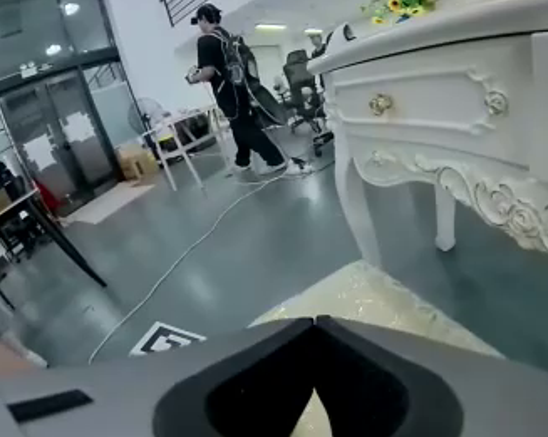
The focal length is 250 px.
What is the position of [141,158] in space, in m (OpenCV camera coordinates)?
(-2.452, -1.063, 4.429)

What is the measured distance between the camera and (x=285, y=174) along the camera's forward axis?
85.93 inches

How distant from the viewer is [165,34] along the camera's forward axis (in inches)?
185.67

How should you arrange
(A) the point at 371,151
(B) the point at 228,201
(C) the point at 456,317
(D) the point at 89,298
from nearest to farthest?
1. (A) the point at 371,151
2. (C) the point at 456,317
3. (D) the point at 89,298
4. (B) the point at 228,201

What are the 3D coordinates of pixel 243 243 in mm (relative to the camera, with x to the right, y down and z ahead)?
(-173, 144, 1466)

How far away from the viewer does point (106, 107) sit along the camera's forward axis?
4.419m

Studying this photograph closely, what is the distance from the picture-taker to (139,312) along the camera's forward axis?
1.214 m

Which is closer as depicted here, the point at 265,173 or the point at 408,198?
the point at 408,198

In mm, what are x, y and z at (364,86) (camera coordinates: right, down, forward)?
(132, -200, 334)

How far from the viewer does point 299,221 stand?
146.3 cm

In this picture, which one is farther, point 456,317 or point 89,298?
point 89,298

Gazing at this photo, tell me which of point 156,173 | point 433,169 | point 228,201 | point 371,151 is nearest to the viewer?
point 433,169

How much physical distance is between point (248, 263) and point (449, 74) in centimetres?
118.9

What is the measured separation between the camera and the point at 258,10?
392.9cm

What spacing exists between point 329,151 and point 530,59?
91.66 inches

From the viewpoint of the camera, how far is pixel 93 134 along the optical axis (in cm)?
438.9

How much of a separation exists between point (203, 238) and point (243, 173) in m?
1.161

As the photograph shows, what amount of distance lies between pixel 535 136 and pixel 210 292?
1247 mm

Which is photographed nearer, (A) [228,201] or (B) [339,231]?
(B) [339,231]

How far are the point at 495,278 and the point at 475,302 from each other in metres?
0.132

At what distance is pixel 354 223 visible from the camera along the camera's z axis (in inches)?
26.94

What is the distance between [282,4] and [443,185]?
5213 mm

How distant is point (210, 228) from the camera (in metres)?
1.767
